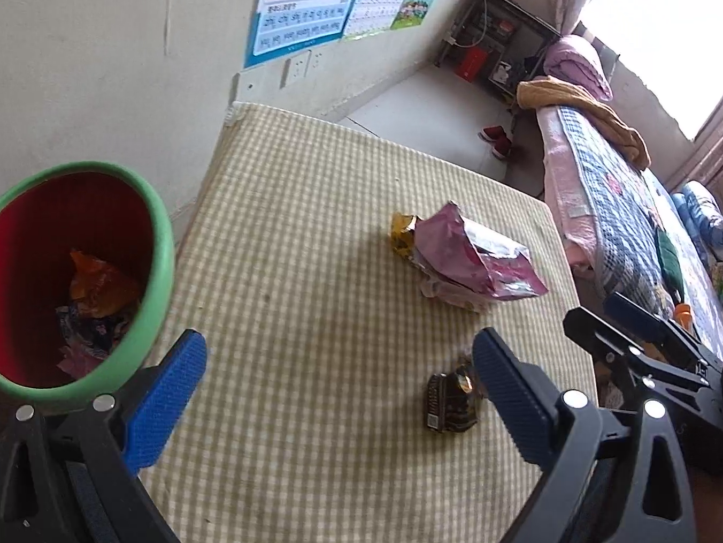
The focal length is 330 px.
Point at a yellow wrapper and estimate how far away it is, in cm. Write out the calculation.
Pixel: (403, 232)
Endpoints: (398, 256), (405, 215)
Apparent size = √((405 − 398)² + (256 − 215)²) = 42 px
True size ≈ 4.4 cm
Depth = focal length × true size ÷ apparent size = 330 × 4.4 ÷ 42 = 34.6 cm
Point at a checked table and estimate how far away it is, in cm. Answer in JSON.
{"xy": [290, 465], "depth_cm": 20.5}
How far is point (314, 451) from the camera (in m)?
0.217
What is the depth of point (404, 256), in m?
0.346
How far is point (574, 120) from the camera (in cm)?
98.7
